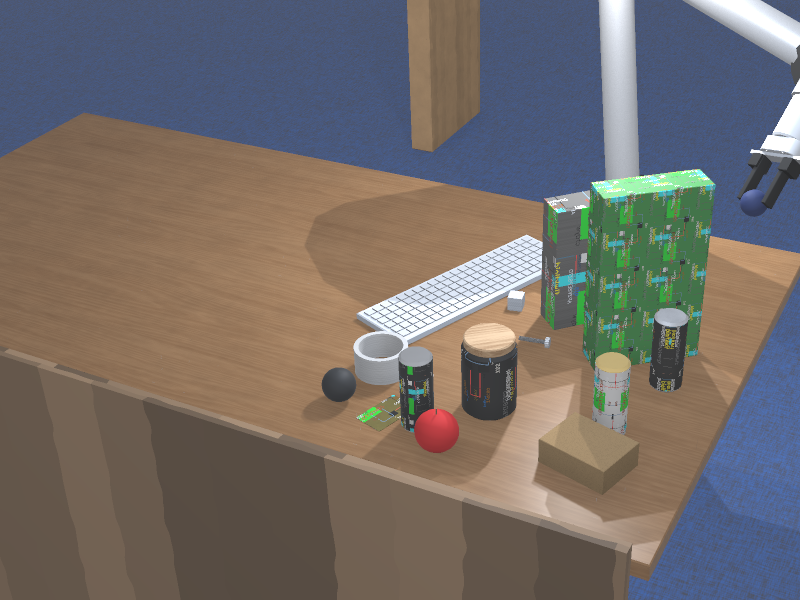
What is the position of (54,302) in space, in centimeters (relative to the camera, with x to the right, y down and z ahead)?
(-65.3, 0.5, 231.0)

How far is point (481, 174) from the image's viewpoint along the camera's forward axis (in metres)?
4.337

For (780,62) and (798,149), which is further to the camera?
(780,62)

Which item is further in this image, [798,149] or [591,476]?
[798,149]

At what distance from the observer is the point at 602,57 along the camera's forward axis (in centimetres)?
226.7

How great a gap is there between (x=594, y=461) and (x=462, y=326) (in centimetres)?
48.0

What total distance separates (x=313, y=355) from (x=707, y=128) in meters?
2.905

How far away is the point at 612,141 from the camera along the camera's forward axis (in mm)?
2306

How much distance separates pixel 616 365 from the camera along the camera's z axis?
5.998 ft

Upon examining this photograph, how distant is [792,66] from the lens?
1974mm

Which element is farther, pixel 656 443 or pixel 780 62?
pixel 780 62

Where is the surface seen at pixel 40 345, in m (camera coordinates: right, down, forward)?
(-0.642, 0.081, 2.183)

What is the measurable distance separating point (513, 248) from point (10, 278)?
98.8cm

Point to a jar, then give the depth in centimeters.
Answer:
[489,371], 188.8 centimeters

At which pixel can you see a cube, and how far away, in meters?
(516, 301), 2.212 meters

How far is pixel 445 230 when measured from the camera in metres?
2.499

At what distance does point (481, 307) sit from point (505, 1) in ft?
13.358

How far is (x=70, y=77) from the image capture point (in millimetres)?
5324

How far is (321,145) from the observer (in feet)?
15.107
